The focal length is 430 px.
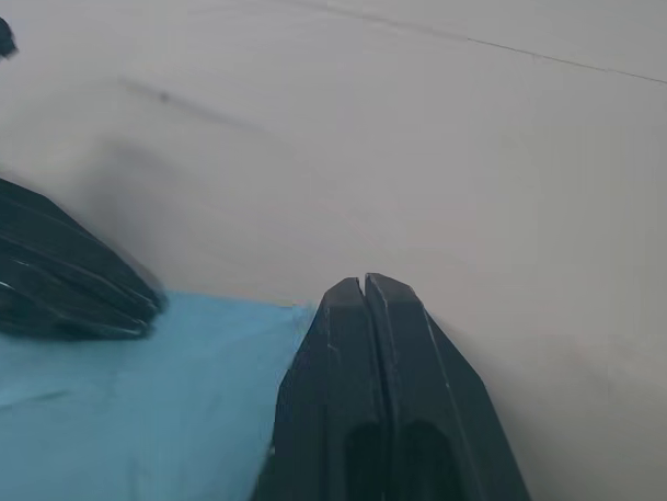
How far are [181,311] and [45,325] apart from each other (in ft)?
0.09

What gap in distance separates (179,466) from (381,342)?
1.93 inches

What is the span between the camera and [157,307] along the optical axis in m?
0.10

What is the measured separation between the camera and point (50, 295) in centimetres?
9.1

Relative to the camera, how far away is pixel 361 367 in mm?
65

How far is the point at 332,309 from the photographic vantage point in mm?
75

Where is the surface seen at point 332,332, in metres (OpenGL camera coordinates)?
(0.000, -0.013, -0.070)

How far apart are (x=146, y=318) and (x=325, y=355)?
0.06m

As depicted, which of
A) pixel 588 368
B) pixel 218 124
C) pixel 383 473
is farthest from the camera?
pixel 218 124

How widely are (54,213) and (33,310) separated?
27mm

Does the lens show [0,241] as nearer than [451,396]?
No

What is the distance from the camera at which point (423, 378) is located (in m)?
0.06

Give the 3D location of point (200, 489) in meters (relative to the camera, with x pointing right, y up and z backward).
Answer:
(-0.025, -0.045, -0.080)

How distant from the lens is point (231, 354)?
0.313 feet

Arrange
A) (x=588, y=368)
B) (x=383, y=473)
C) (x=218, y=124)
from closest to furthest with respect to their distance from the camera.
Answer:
(x=383, y=473) < (x=588, y=368) < (x=218, y=124)

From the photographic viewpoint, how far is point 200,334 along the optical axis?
3.89 inches

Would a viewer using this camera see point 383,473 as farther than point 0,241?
No

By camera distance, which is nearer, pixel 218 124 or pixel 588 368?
pixel 588 368

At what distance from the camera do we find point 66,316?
91 mm

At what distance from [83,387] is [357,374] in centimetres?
6.8

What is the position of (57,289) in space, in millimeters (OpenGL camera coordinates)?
(-60, -9, -92)

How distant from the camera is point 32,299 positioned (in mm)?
89

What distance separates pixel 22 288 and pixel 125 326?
22 mm
